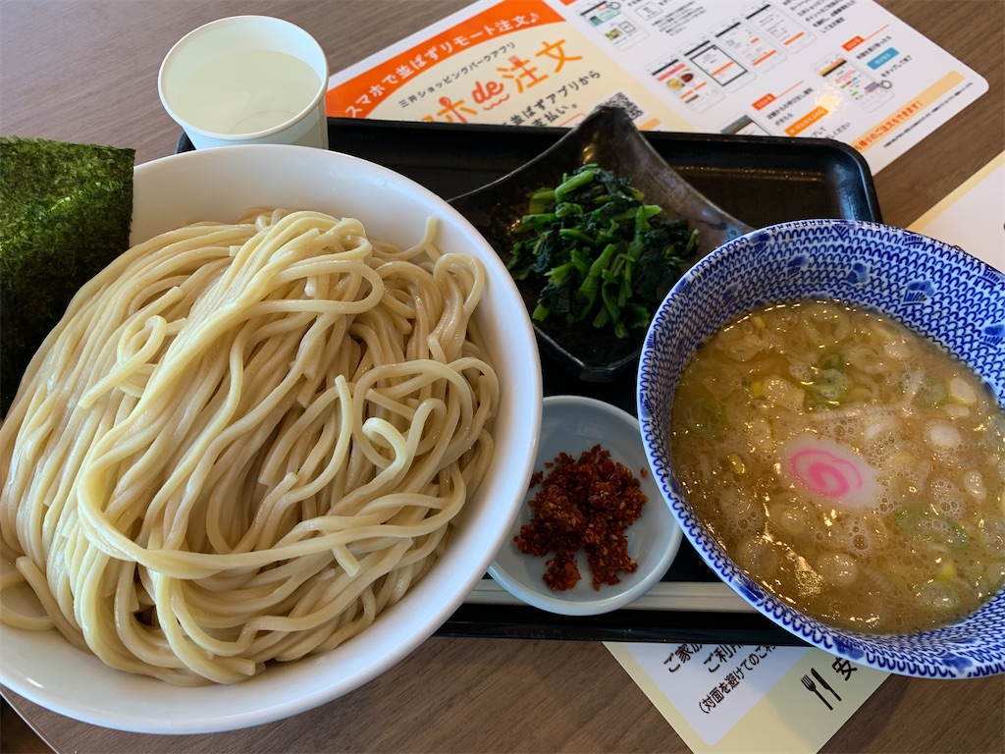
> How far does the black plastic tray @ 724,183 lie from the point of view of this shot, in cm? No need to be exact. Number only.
43
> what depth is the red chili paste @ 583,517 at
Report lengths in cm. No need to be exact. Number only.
33
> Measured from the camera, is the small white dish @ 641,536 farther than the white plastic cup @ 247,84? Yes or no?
no
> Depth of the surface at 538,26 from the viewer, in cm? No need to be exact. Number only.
51
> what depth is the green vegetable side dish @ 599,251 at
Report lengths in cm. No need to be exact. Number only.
41
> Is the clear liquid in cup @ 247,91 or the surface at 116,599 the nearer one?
surface at 116,599
